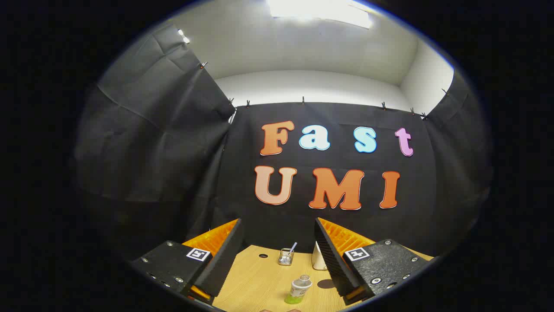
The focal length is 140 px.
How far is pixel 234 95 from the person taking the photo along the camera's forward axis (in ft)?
5.168

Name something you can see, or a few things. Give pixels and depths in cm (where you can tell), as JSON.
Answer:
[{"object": "dark round coaster", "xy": [325, 284]}, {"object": "small clear glass", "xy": [285, 256]}, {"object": "white cup", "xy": [318, 259], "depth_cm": 47.3}, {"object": "small bottle", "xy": [298, 289]}, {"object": "wooden table", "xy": [259, 281]}]

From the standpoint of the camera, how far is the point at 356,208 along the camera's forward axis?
70.8 cm

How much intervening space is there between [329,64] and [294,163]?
171.2 centimetres

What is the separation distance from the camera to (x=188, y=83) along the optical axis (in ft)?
1.878

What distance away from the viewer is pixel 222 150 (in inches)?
40.79

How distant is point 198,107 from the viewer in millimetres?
730

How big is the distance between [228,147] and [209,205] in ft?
1.686

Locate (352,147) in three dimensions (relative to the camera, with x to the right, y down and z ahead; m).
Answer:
(0.456, -0.103, 0.829)

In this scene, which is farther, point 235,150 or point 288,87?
point 288,87

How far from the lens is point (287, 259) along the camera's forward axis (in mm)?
565

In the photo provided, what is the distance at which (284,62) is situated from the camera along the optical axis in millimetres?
1492

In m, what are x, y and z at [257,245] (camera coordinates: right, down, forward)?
(-0.158, 0.637, 0.771)

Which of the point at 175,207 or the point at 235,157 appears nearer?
the point at 175,207

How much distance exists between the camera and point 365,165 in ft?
2.543

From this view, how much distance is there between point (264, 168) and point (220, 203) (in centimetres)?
44.1

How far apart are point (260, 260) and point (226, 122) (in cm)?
114.4
